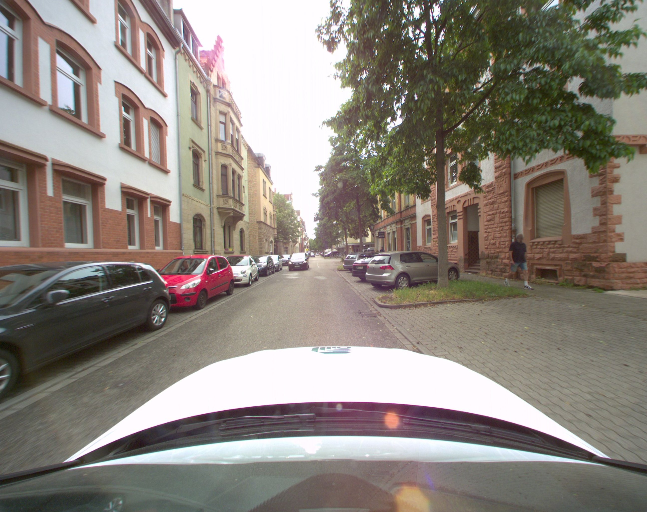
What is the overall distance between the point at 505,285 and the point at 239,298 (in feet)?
28.9

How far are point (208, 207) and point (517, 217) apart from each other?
1615cm

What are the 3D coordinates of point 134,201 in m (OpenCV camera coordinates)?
(-7.46, -2.03, 9.32)

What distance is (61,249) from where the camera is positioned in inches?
245

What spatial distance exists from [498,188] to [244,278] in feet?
39.5

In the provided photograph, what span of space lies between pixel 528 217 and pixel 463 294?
5315mm

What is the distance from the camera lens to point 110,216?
787 cm

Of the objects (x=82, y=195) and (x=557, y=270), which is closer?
(x=82, y=195)

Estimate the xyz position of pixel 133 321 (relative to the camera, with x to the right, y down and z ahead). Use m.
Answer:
(-3.44, 1.16, 4.28)

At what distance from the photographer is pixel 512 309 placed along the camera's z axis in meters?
5.56

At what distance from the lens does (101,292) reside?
3830 millimetres

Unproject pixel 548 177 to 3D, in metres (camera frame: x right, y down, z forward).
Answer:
(7.86, -2.69, 8.63)

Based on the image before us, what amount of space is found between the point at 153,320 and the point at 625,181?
41.7 feet

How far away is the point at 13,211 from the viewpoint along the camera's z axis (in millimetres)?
5835

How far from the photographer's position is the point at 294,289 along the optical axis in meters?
10.3

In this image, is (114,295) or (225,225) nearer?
(114,295)

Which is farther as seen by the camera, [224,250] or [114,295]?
[224,250]

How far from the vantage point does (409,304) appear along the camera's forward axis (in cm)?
660

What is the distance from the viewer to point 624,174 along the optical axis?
6.97 meters

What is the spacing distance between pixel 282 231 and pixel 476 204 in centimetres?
3942

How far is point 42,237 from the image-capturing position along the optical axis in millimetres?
5932

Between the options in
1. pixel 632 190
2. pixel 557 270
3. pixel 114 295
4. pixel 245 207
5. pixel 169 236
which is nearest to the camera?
pixel 114 295

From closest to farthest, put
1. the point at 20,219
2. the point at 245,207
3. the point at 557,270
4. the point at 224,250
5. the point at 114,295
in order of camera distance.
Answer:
1. the point at 114,295
2. the point at 20,219
3. the point at 557,270
4. the point at 224,250
5. the point at 245,207
